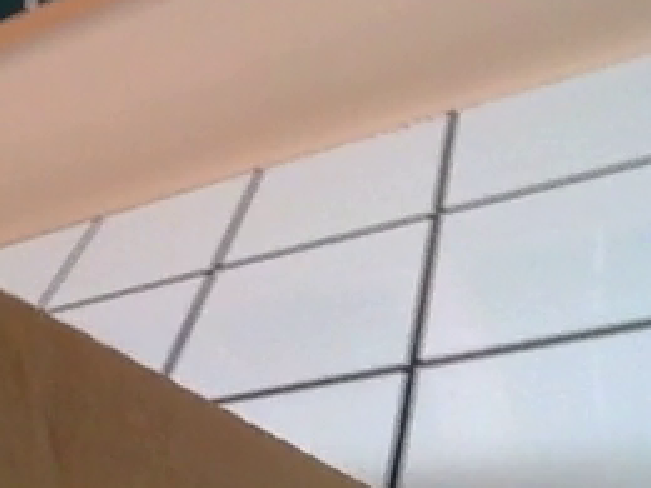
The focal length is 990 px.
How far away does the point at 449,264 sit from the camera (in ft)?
1.221

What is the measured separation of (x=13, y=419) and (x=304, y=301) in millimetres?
317

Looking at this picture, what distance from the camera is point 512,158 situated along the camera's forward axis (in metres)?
0.428

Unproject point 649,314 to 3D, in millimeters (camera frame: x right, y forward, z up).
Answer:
(93, 307, -21)

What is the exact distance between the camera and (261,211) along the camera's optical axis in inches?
18.71

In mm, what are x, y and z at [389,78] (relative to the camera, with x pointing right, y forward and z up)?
(30, 529, 82)

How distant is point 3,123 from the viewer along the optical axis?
0.581 m

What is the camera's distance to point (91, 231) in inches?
21.21

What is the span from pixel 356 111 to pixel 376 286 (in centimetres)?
18.2

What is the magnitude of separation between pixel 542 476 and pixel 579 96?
0.766 ft

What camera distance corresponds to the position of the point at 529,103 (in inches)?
18.36

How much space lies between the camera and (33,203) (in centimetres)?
60.4

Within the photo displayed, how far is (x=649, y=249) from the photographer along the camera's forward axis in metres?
0.337

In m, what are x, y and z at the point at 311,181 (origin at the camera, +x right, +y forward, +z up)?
(-0.008, 0.484, 0.029)

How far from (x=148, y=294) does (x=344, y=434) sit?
0.549 ft

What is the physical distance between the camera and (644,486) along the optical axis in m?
0.248
